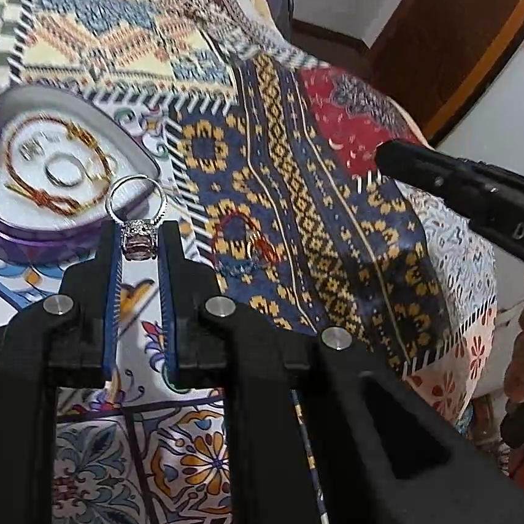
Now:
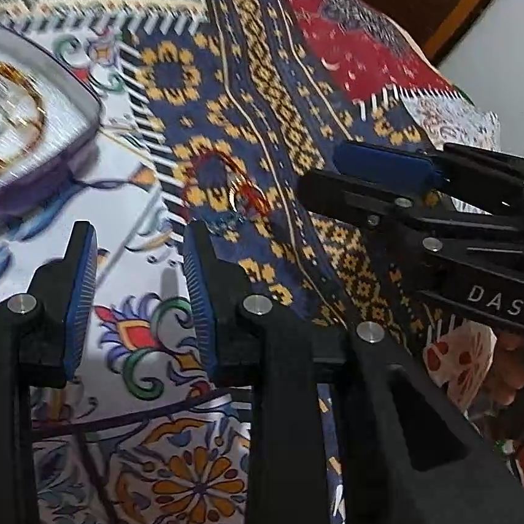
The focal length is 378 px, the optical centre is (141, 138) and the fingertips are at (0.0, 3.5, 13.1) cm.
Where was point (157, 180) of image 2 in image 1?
[193, 231]
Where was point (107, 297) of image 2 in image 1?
[151, 315]
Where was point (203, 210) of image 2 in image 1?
[226, 257]
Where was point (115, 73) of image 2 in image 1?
[161, 143]
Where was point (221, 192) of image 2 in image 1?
[240, 244]
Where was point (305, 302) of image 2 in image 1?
[301, 332]
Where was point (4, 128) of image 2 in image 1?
[81, 180]
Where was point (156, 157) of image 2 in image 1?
[193, 214]
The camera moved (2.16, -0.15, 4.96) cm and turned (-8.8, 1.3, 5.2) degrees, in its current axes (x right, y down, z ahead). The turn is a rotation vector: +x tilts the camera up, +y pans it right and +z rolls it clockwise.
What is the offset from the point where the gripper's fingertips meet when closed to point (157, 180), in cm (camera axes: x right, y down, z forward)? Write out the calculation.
In image 1: (193, 231)
Lens distortion: small
Corrected for the turn = (193, 231) rotated by (8.8, -1.3, -5.2) degrees = (189, 167)
Shift in x = 189 − 157 = 32 px
Pixels from centre = 189 − 141 = 48 px
Depth = (focal length × move right − pixels from centre × move ahead) ÷ shift = (378 × 2.16 − 48 × 4.96) ÷ 32 = (816.48 − 238.08) ÷ 32 = 578.4 ÷ 32 = 18.1 cm
Right of the camera = (x − centre x) × depth ÷ focal length = (157 − 141) × 18.1 ÷ 378 = 0.8 cm
Down from the camera = (y − centre y) × depth ÷ focal length = (180 − 138) × 18.1 ÷ 378 = 2.0 cm
Offset = (right, down, depth) − fingertips = (0.8, 2.0, 18.1) − (0.0, 3.5, 13.1) = (0.8, -1.5, 5.0) cm
If I closed now, would that point be between the fingertips? no
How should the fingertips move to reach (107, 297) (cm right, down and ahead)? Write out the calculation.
In image 1: (151, 315)
Lens distortion: too large to triangulate
Estimated depth ≈ 13.9 cm
Right of the camera ≈ -1.4 cm
Down from the camera ≈ 6.3 cm
Offset = (right, down, depth) − fingertips = (-1.4, 6.3, 13.9) − (0.0, 3.5, 13.1) = (-1.4, 2.8, 0.8) cm
If I closed now, would that point be between the fingertips? no
